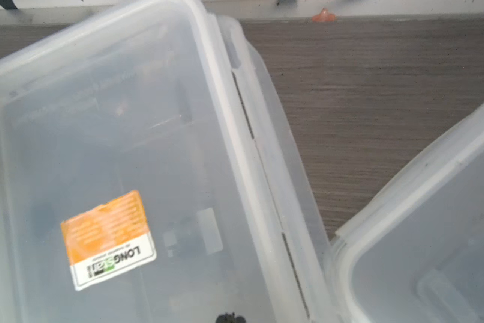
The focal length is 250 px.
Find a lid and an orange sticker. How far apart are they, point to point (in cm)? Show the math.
Lid: pixel (115, 141), depth ≈ 14.3 cm
Orange sticker: pixel (108, 236), depth ≈ 13.5 cm
Difference across the image ≈ 4.9 cm
Depth difference = 14.3 - 13.5 = 0.8 cm
Straight-line distance = sqrt(difference across the image^2 + depth difference^2) = sqrt(4.9^2 + 0.8^2) = 5.0 cm
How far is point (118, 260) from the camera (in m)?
0.133
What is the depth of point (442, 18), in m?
0.220
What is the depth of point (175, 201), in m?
0.135
